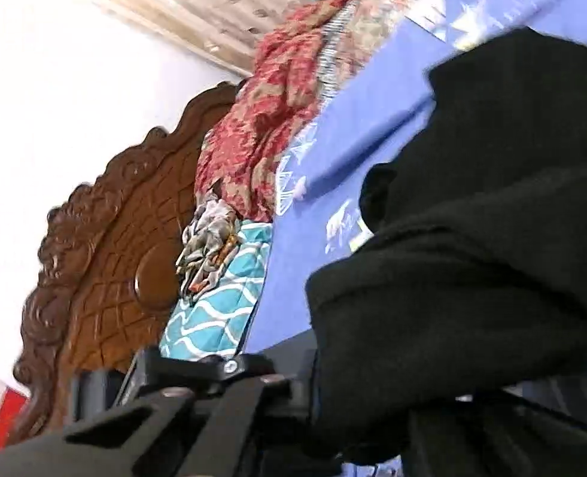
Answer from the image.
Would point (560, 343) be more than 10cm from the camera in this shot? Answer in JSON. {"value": false}
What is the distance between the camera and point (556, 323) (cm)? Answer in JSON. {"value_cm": 7.6}
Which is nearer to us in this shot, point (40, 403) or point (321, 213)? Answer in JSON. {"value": "point (321, 213)"}
